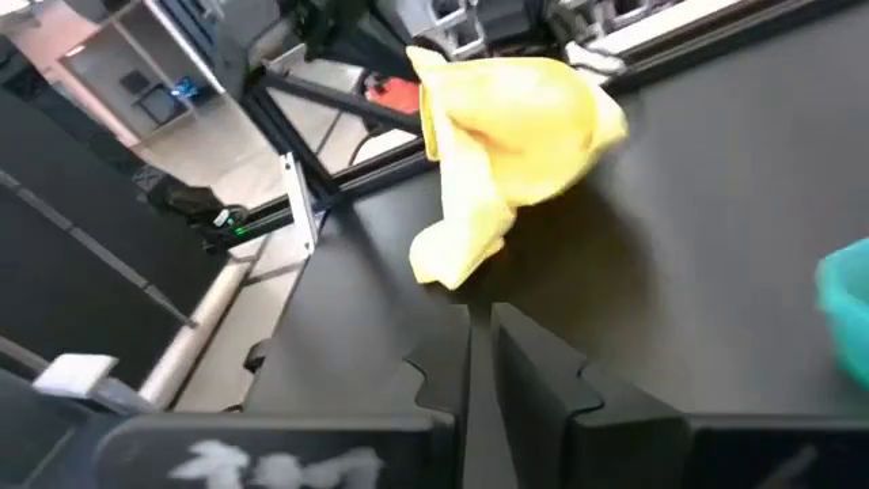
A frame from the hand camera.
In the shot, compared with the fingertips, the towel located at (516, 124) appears higher.
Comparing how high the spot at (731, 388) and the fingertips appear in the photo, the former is lower.
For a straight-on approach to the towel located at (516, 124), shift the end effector 2 in to the right and 1 in up.
